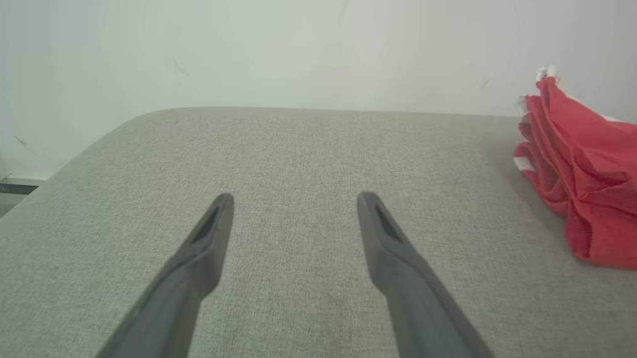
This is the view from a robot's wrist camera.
The garment at pixel 597,179 sits 0.219 m from the camera.
Between point 262,88 and point 291,279, the object deeper in the scene is point 262,88.
Straight-line distance, point 380,248 to point 468,82: 0.609 m.
